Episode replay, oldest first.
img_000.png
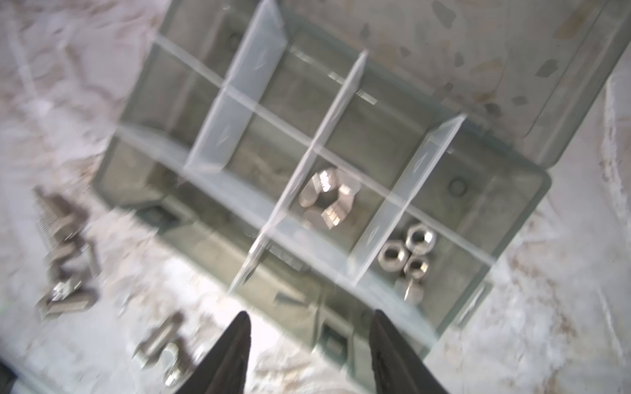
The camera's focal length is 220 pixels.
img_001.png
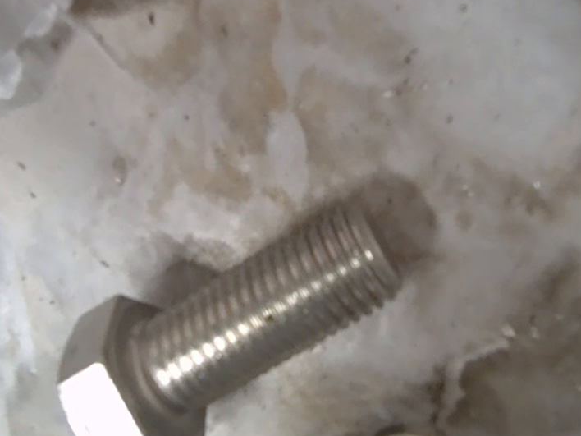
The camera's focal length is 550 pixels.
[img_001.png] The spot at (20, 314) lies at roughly 111mm from the camera.
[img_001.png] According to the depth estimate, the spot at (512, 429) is 85mm from the camera.
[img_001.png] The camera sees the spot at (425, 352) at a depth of 88mm.
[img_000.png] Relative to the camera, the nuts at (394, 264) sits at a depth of 201mm.
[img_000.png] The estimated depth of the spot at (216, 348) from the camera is 72mm.
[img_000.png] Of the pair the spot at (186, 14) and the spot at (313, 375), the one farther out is the spot at (313, 375).
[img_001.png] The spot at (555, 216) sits 79mm from the camera.
